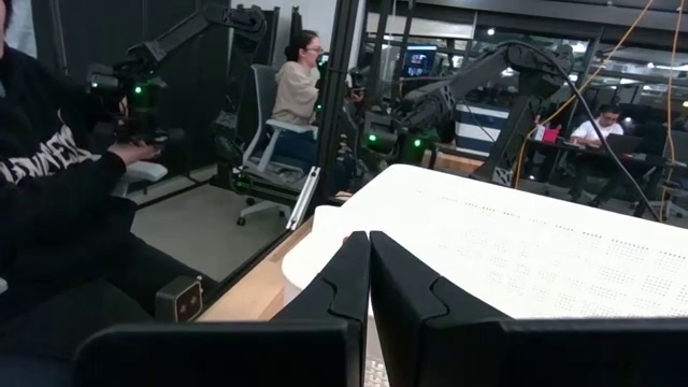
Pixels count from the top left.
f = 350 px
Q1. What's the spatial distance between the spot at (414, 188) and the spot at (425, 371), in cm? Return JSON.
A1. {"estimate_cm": 36.9}

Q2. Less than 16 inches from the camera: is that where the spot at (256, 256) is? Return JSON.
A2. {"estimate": false}

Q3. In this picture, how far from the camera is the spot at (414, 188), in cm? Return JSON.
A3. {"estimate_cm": 42.2}

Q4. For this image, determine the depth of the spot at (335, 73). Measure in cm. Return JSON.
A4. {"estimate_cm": 69.2}

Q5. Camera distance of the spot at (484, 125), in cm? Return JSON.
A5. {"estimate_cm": 166.7}

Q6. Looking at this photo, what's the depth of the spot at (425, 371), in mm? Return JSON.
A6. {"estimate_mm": 61}

